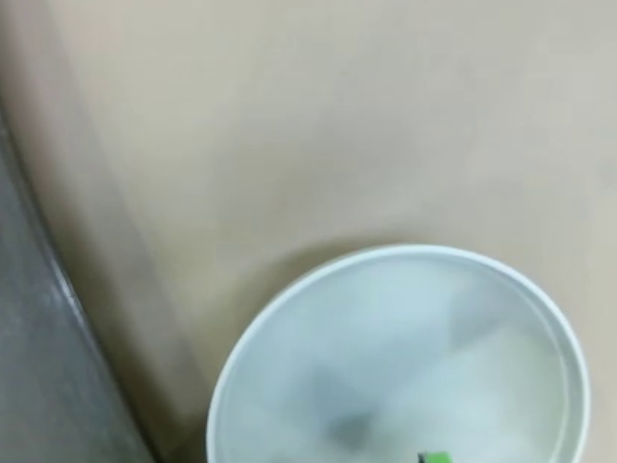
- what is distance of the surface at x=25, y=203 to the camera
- 0.159m from the camera.
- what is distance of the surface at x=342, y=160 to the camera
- 0.182m from the camera.
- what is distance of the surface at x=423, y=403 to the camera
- 0.184m from the camera.
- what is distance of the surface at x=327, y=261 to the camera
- 0.185m from the camera.
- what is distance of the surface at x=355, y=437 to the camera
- 0.182m from the camera.
